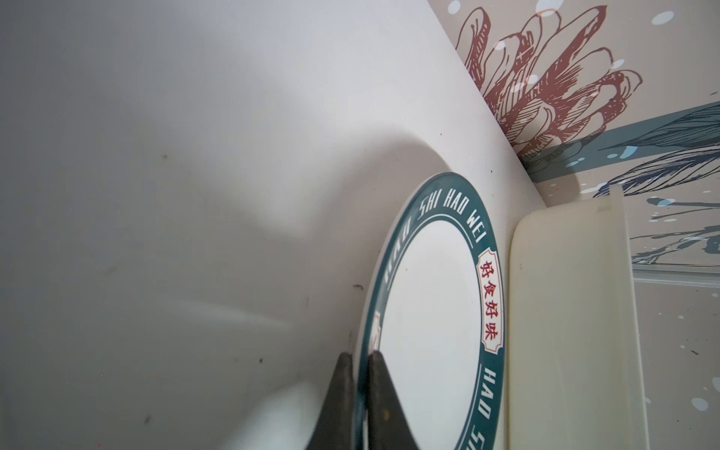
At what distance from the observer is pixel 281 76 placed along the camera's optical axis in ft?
0.313

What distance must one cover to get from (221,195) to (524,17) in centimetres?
25.4

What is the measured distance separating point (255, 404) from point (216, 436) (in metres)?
0.012

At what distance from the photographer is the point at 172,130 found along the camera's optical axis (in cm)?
7.1

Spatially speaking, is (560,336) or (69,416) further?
(560,336)

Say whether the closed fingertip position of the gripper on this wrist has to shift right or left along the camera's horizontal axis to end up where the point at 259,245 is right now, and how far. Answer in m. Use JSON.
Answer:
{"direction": "left", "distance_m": 0.033}

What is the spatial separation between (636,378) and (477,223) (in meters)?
0.145

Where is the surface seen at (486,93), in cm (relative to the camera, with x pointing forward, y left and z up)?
(26.7, -13.5, 12.4)

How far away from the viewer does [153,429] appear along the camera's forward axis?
2.56 inches

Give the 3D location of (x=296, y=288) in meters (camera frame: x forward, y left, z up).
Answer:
(0.095, 0.023, -0.024)

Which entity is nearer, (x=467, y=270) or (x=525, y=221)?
(x=467, y=270)

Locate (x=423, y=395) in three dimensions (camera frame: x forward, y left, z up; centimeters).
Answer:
(14.2, -3.7, -9.3)

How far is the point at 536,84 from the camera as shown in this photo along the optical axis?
251 millimetres

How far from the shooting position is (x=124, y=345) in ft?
0.204

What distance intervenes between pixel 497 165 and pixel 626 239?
0.116 meters

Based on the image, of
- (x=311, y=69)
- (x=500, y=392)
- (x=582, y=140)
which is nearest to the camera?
(x=311, y=69)

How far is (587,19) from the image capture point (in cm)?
19.4

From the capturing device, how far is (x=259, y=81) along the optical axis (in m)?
0.089

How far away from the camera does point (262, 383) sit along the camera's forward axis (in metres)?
0.084

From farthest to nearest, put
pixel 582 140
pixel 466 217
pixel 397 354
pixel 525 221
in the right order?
pixel 582 140, pixel 525 221, pixel 466 217, pixel 397 354

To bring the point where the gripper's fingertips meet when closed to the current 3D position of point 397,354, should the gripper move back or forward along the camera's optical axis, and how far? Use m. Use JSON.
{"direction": "forward", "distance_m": 0.034}

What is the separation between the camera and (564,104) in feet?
0.883

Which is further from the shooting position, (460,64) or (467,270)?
(460,64)

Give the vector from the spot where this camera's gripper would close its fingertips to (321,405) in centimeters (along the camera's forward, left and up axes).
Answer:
(0.5, 1.4, -1.8)

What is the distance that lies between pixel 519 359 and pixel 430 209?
0.639 ft

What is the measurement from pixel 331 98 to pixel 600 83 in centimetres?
28.5

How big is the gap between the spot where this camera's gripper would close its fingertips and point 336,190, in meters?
0.065
